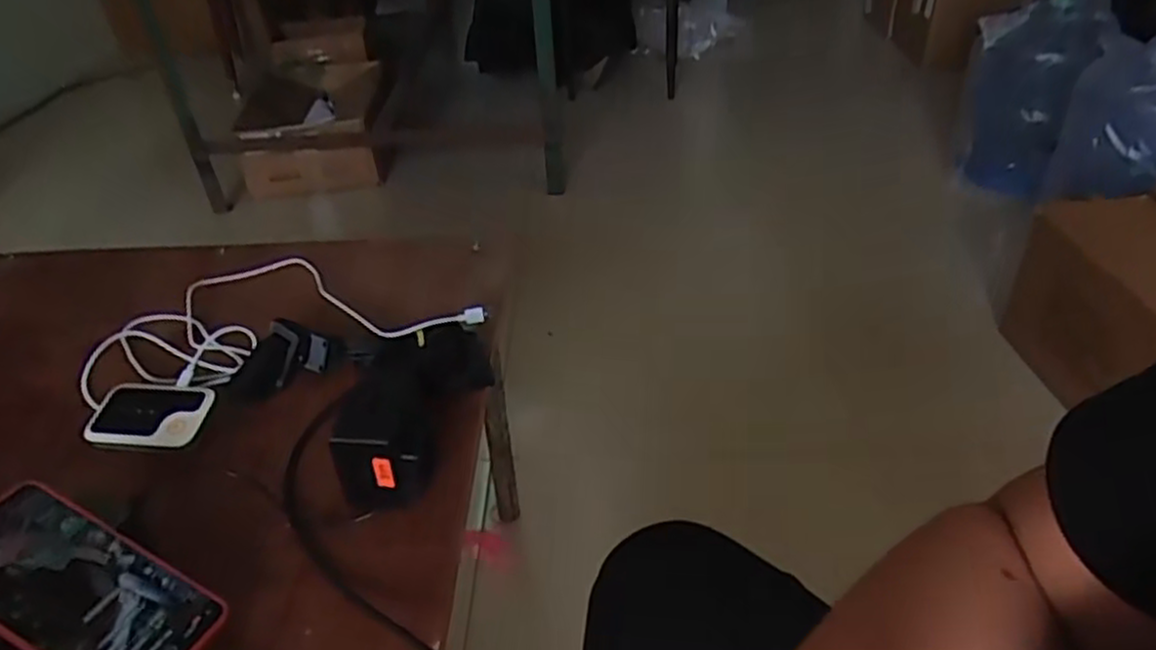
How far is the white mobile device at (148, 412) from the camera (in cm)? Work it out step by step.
Edges: (92, 414), (206, 418)
Actual span ≈ 9.1 cm
Span in pixels = √((206 - 92)² + (418 - 414)²) = 114 px
Focal length ≈ 770 px
Depth = focal length · actual span / span in pixels = 770 · 9.1 / 114 = 61.5 cm
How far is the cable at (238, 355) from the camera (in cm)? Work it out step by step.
Edges: (82, 398), (483, 306)
Actual span ≈ 38.7 cm
Span in pixels = √((483 - 82)² + (398 - 306)²) = 411 px
Depth = focal length · actual span / span in pixels = 770 · 38.7 / 411 = 72.5 cm
